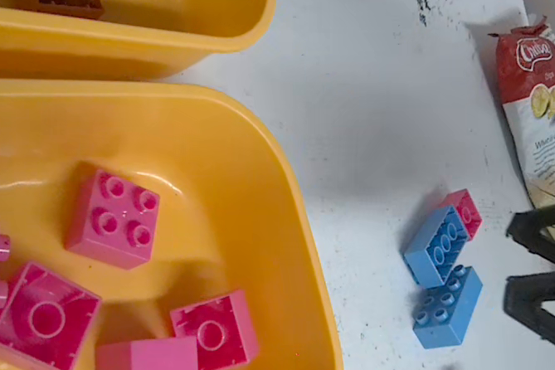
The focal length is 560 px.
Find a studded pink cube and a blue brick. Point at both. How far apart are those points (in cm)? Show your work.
Studded pink cube: pixel (115, 216), depth ≈ 23.9 cm
Blue brick: pixel (447, 305), depth ≈ 41.4 cm
Offset across the image ≈ 19.7 cm
Depth offset = 41.4 − 23.9 = 17.5 cm
Distance = √(offset across the image² + depth offset²) = √(19.7² + 17.5²) = 26.4 cm
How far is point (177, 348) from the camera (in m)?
0.23
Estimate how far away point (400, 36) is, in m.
0.50
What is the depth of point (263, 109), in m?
0.36
